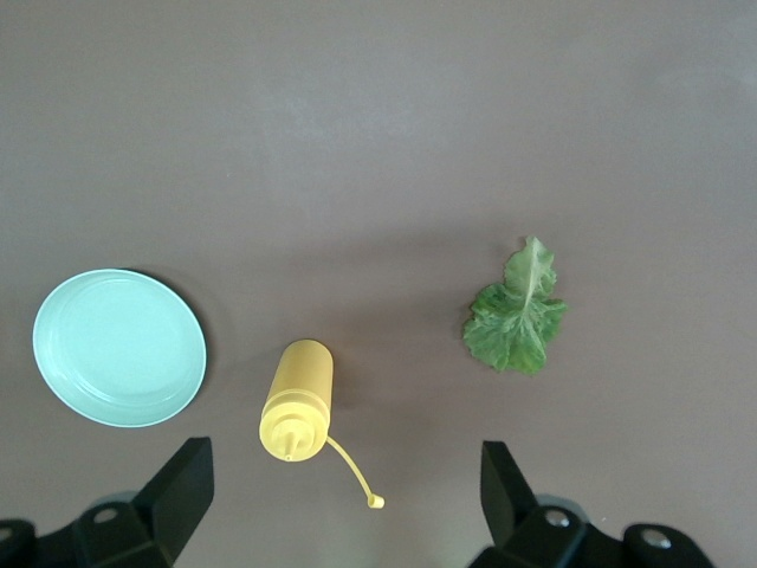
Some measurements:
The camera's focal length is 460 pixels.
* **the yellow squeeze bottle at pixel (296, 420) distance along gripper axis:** 9.1 in.
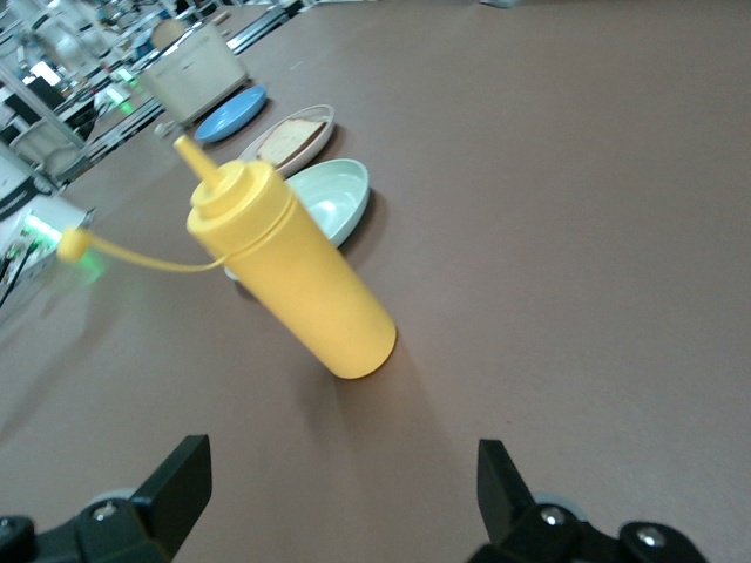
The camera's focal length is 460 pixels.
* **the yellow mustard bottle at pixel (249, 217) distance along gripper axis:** 3.7 in.
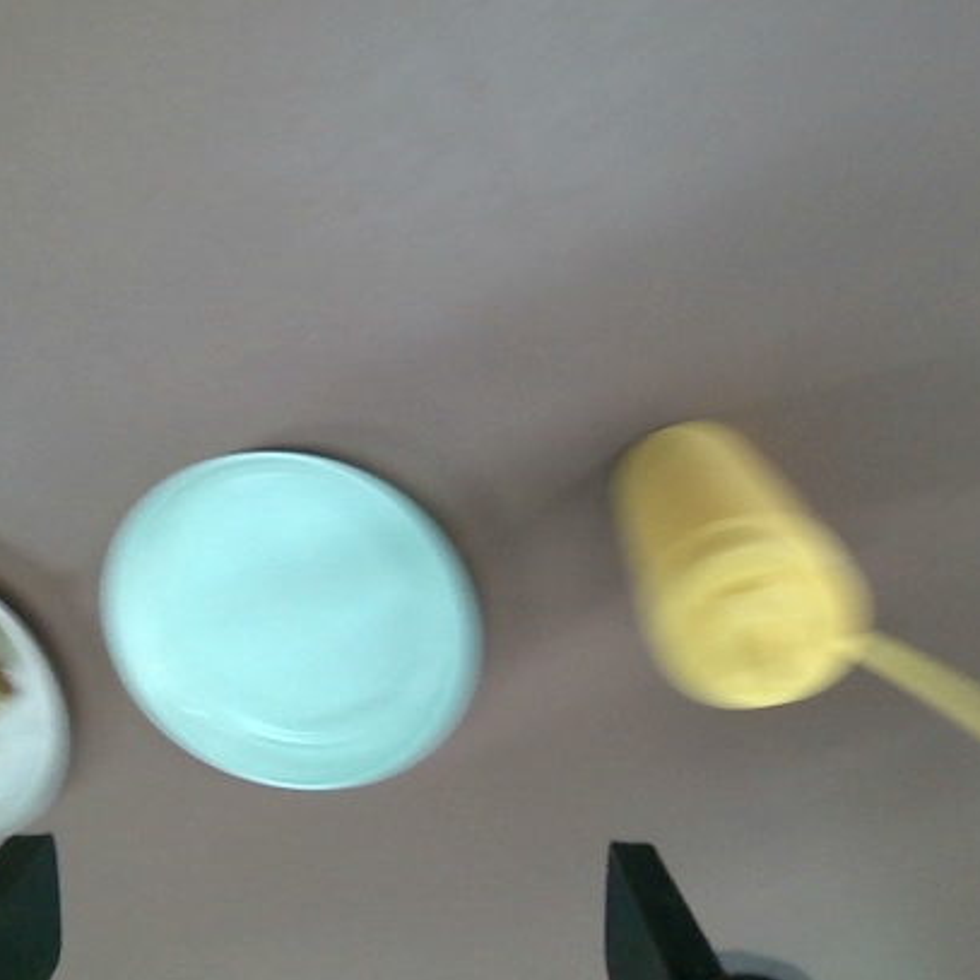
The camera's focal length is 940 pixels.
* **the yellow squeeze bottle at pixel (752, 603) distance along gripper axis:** 5.5 in.
